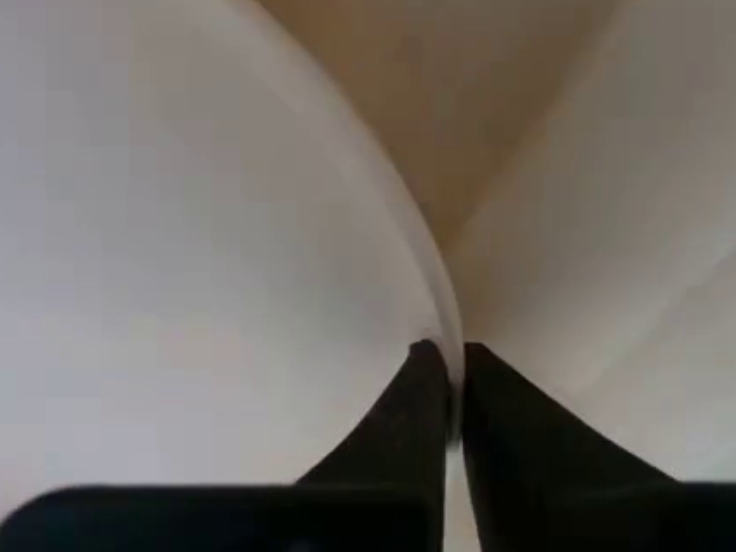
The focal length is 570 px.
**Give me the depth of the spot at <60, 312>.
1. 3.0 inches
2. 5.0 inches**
2

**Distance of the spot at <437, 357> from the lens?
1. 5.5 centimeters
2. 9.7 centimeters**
2

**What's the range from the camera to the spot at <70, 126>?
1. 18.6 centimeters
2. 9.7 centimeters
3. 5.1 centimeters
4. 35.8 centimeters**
2

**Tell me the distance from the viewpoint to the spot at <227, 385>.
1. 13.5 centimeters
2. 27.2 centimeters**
1

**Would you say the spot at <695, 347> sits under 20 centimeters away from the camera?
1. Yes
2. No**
1

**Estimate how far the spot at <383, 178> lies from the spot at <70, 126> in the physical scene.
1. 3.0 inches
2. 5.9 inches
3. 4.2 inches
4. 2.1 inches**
4

